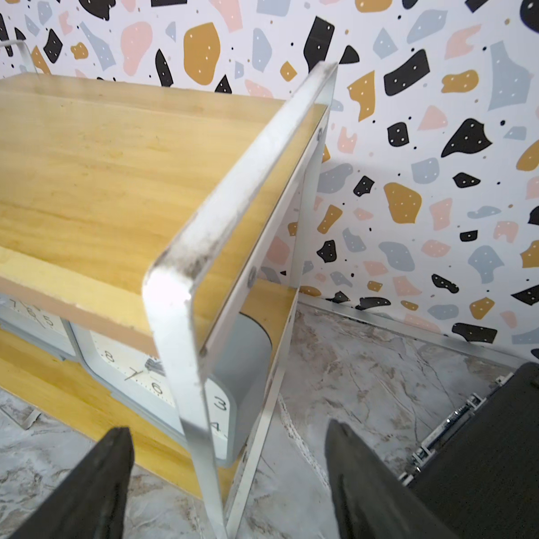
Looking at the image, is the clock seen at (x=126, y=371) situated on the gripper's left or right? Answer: left
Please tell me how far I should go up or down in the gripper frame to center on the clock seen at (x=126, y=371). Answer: 8.8 cm down
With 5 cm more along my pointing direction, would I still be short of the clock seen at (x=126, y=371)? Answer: yes
